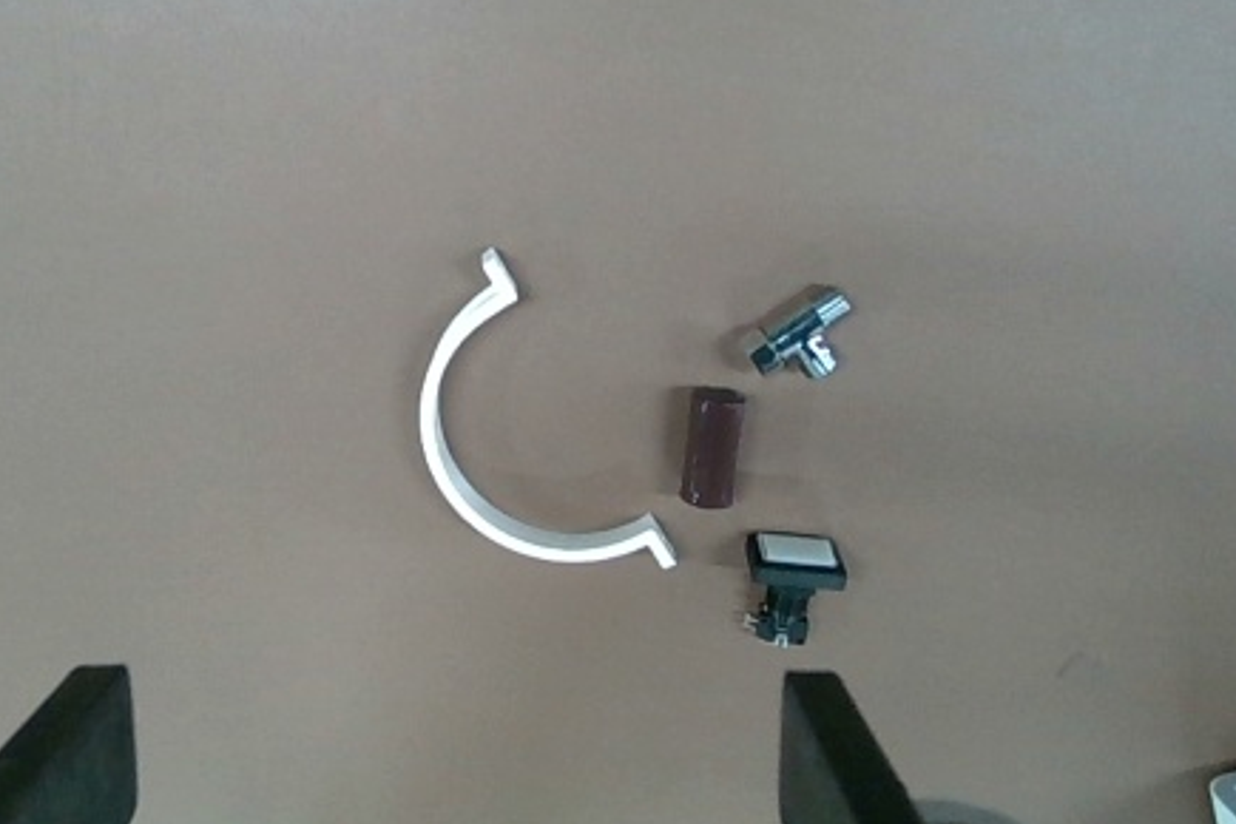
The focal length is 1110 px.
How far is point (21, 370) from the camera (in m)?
0.617
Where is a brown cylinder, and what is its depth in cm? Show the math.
Position in the image: (717, 410)
Opposite edges: (704, 508), (720, 386)
Span in pixels = √((720 - 704)² + (508 - 386)²) = 123 px
Physical span ≈ 6.6 cm
Distance = focal length × physical span / span in pixels = 1110 × 6.6 / 123 = 59.6 cm
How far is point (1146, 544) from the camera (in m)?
0.617
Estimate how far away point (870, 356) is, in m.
0.597
